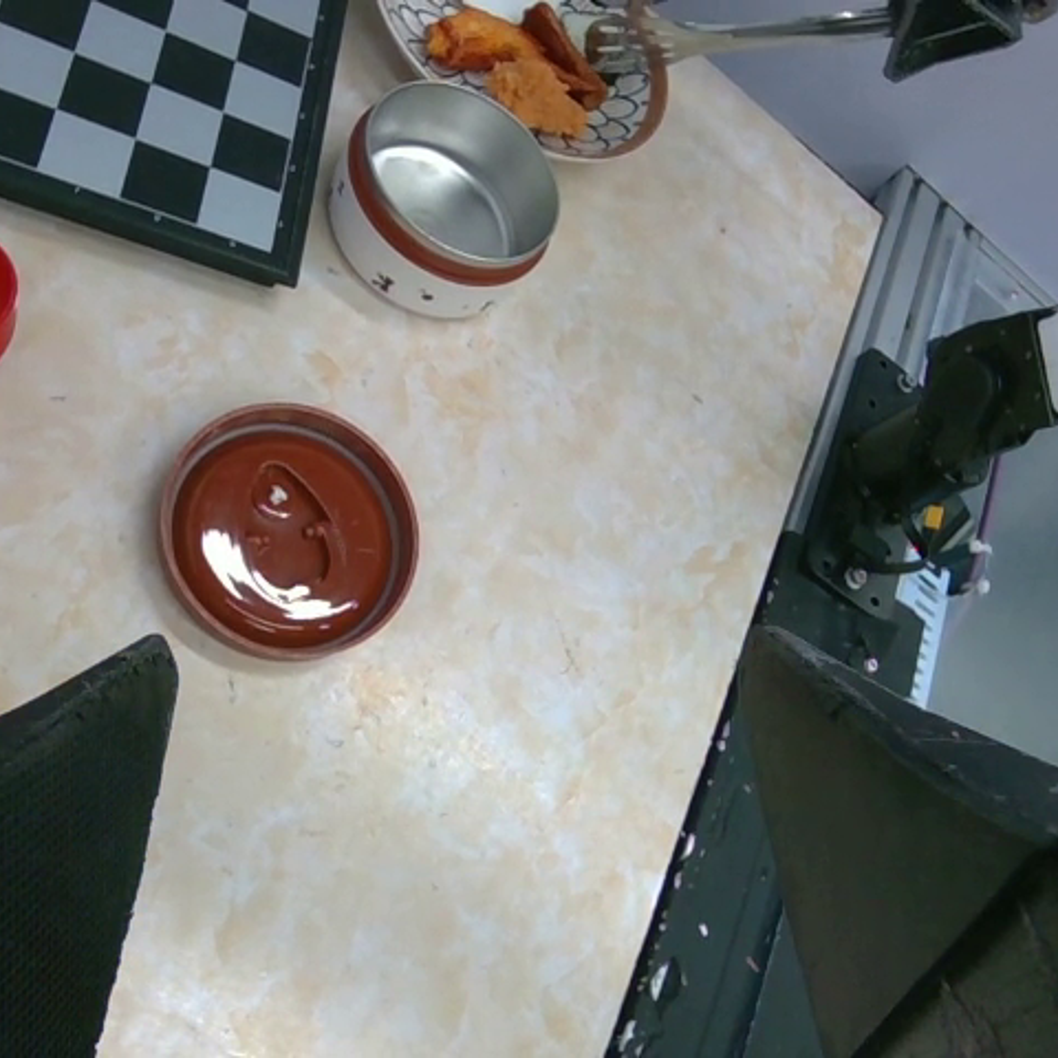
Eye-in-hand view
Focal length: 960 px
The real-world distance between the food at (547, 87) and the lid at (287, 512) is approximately thirty-one centimetres.
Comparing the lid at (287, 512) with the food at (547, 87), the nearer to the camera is the lid.
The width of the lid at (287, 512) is eleven centimetres.
